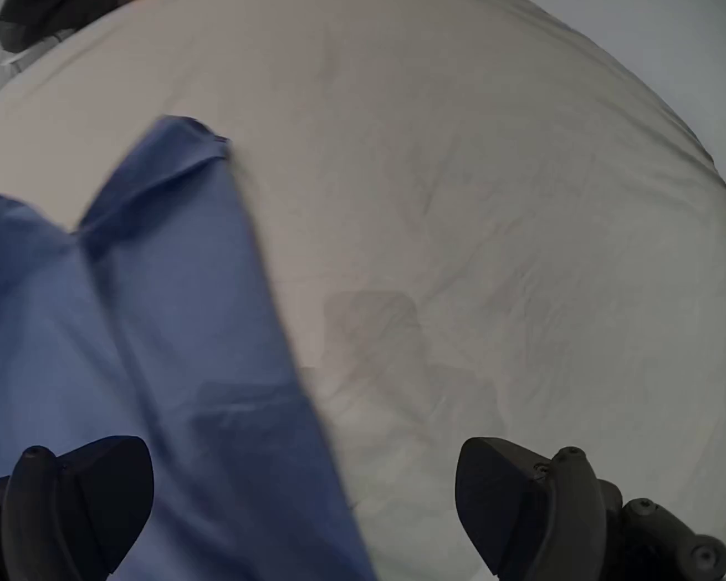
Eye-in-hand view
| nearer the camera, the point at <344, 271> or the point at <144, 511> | The point at <144, 511>. |
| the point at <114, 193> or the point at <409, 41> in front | The point at <114, 193>. |
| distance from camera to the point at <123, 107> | 0.21 m. |
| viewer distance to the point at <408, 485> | 0.14 m. |
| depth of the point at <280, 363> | 0.15 m. |
